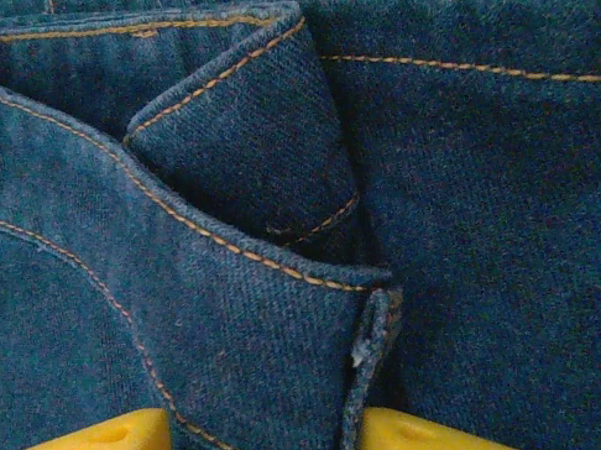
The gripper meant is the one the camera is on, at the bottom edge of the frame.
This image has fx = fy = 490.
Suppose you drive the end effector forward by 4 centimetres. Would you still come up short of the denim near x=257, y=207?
no
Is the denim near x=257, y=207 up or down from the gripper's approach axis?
up
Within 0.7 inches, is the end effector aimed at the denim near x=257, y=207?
no
